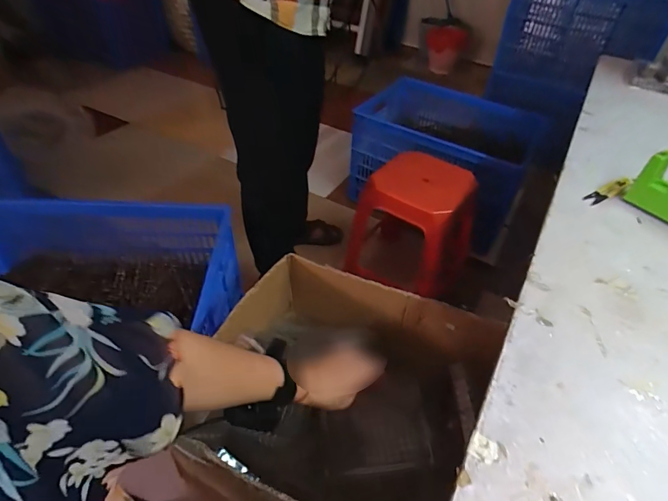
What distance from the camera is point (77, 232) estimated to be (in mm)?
1078

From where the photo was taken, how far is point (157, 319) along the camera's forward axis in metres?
0.341

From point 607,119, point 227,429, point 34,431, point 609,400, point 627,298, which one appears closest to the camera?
point 34,431

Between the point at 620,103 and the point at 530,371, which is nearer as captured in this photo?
the point at 530,371

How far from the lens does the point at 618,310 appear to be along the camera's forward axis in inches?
16.70

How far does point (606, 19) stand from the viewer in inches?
58.91

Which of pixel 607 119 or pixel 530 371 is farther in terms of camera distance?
pixel 607 119

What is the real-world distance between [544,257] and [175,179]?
163.1 centimetres

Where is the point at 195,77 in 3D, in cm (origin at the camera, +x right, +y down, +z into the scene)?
(-74.8, -94.2, 222.4)

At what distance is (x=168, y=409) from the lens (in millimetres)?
364

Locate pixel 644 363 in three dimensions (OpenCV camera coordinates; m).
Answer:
(0.311, 0.113, 0.374)

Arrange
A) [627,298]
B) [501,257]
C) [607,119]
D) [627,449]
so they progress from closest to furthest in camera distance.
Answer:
[627,449]
[627,298]
[607,119]
[501,257]

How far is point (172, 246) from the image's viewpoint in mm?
1099

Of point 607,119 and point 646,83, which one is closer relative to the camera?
point 607,119

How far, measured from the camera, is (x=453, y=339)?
2.329 feet

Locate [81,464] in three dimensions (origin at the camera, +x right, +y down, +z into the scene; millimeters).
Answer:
(-187, 160, 311)

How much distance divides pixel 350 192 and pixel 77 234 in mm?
899

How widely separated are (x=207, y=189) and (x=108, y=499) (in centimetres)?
146.9

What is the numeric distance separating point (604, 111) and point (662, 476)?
0.760 meters

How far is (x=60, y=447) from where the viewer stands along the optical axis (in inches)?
11.01

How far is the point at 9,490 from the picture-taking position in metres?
0.221

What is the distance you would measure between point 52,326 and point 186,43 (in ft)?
7.908

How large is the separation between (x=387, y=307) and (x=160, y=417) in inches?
17.65
